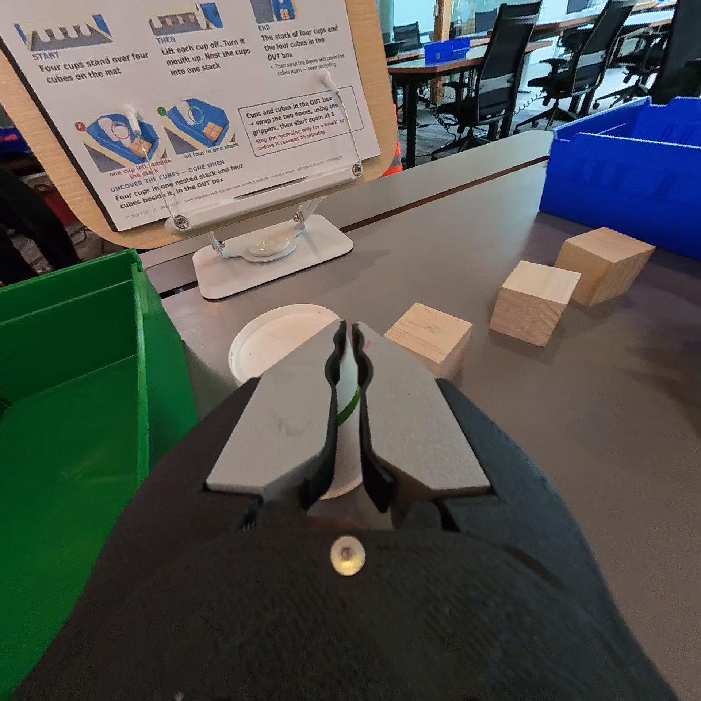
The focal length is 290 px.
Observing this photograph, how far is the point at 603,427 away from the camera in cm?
21.2

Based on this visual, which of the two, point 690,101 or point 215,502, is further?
point 690,101

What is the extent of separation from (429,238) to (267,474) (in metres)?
0.431

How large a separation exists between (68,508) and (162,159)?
11.62 inches

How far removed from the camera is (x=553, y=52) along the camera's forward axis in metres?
3.713

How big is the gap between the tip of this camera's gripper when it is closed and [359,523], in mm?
130

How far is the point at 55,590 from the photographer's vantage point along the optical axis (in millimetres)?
181

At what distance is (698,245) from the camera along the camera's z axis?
12.47 inches

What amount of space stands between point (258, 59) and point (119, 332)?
296 mm

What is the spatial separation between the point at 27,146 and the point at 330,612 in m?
2.472

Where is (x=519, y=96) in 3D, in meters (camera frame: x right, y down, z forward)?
(2.181, -3.279, 3.798)

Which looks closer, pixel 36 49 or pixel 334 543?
pixel 334 543

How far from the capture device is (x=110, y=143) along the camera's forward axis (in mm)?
249

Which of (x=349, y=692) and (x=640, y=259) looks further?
(x=640, y=259)

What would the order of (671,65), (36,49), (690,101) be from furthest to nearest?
(671,65) > (690,101) > (36,49)

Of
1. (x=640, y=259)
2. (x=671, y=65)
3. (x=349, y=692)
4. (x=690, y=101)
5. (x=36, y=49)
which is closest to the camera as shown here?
(x=349, y=692)

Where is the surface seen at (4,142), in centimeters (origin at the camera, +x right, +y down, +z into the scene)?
(-175.9, -105.9, 149.5)

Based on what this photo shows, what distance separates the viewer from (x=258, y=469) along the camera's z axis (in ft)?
0.222

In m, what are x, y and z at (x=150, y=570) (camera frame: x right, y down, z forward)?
(-0.035, 0.038, 0.051)

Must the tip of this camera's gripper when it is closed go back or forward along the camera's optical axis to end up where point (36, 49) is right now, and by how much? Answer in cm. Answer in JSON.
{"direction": "forward", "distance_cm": 6.5}

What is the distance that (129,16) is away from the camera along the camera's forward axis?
0.232 meters

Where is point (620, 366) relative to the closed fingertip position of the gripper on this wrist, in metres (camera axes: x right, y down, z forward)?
(0.225, 0.028, 0.093)

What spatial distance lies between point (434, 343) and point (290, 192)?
0.713 ft

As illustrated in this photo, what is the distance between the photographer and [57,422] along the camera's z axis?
0.271 meters

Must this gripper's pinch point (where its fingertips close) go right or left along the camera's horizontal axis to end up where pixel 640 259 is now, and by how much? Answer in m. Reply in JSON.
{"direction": "right", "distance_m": 0.268}

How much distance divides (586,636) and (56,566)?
0.286m

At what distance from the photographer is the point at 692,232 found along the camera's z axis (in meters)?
0.315
